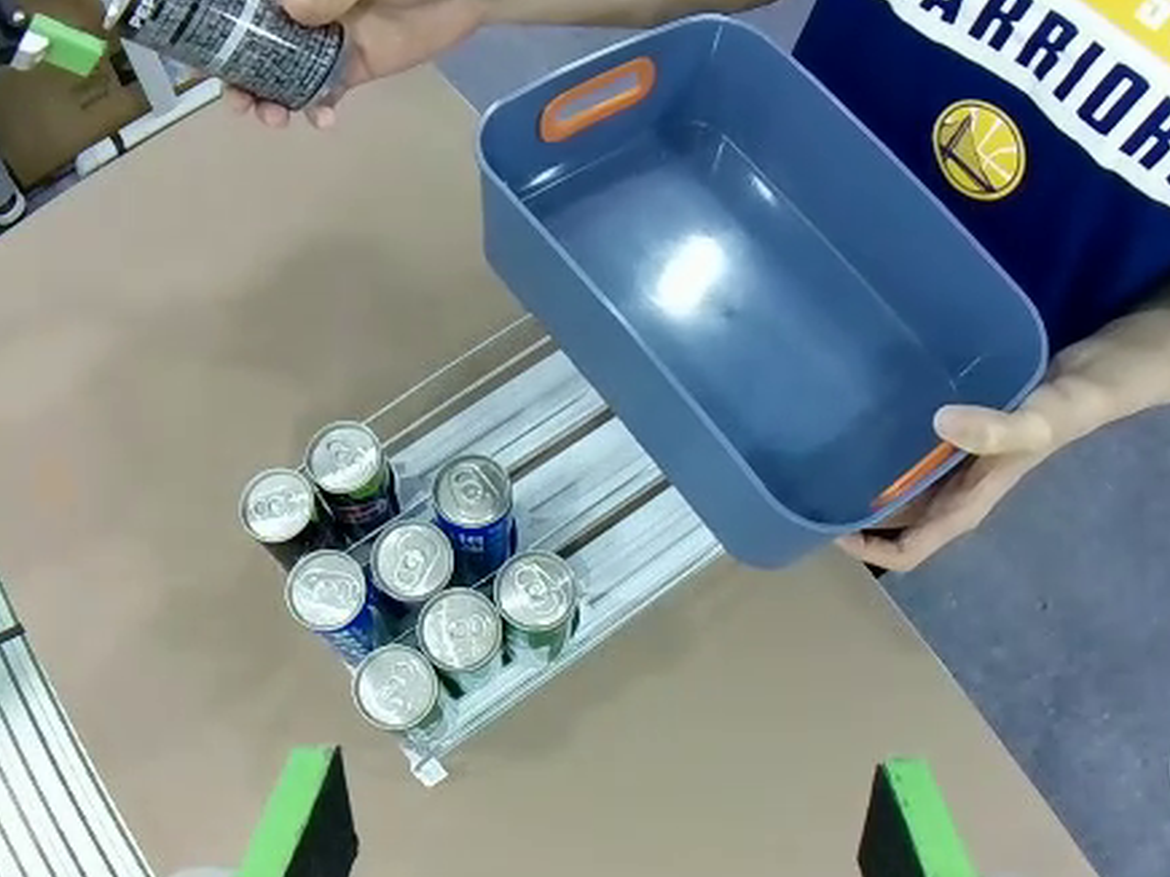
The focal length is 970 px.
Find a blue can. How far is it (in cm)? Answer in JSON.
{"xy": [470, 492], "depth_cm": 61.4}
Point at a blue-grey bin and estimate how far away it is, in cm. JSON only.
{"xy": [733, 258], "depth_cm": 56.3}
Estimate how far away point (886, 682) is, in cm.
72.8
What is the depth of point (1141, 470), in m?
1.80
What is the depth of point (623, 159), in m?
0.57
